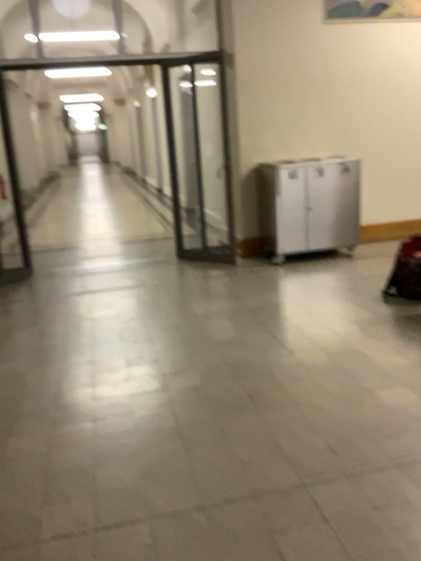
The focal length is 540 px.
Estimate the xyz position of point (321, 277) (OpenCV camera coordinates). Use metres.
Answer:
(1.01, -0.03, 4.88)

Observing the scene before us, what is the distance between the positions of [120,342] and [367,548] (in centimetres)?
233

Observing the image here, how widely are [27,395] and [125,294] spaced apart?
1.89 metres

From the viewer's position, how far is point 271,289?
468 cm

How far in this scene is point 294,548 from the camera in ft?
5.94

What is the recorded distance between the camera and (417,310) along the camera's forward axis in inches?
156

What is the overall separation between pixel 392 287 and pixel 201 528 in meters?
2.88

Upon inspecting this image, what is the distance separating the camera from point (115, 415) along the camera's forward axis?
2755 millimetres

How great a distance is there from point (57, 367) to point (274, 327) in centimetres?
149

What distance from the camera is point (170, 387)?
3.03 m

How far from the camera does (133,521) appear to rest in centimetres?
200

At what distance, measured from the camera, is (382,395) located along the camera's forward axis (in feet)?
9.07

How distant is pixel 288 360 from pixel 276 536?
1475 mm

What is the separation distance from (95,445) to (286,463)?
88cm

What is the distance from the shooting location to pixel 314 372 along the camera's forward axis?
10.1 ft

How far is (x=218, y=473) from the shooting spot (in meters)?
2.24

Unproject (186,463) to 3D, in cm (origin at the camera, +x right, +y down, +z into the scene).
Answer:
(-10, 78, 232)

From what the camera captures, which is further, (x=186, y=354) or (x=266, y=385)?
(x=186, y=354)

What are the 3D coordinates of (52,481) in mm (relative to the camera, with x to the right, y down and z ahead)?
(-659, 837, 2266)
